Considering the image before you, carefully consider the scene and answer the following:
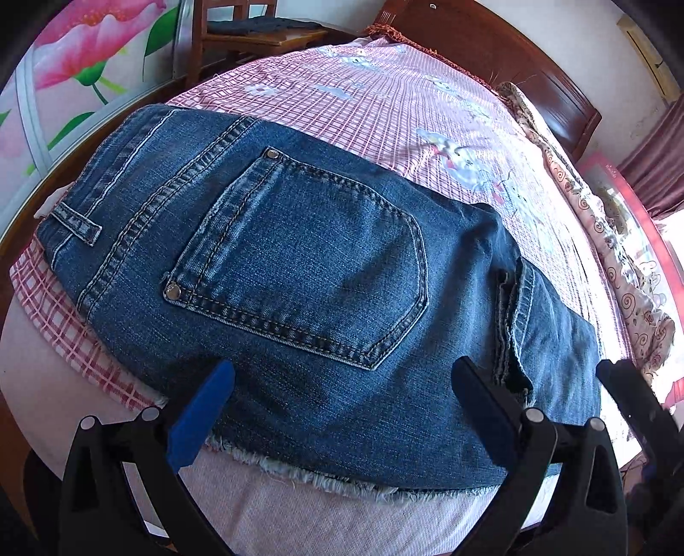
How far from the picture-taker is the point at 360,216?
0.493 feet

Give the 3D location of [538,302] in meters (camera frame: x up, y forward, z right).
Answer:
(-0.012, 0.176, 0.166)

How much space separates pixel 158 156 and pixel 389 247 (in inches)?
6.02

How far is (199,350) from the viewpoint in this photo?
0.325ft

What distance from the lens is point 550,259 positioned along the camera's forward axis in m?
0.302

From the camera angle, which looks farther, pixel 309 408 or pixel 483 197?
pixel 483 197

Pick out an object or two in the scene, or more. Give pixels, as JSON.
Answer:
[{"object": "patterned quilt", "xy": [615, 256]}]

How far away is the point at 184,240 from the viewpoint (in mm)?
107

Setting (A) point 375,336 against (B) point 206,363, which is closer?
(B) point 206,363

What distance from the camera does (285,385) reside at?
0.107 meters

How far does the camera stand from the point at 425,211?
181 millimetres

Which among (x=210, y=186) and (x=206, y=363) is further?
(x=210, y=186)

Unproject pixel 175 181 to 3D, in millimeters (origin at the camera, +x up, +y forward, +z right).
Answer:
(58, 114, -90)

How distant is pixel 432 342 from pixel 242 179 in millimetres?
144

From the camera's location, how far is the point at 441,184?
25.8 cm

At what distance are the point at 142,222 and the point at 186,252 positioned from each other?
0.032 metres

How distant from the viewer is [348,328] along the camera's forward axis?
0.412 ft

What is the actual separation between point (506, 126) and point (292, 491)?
44.86 inches
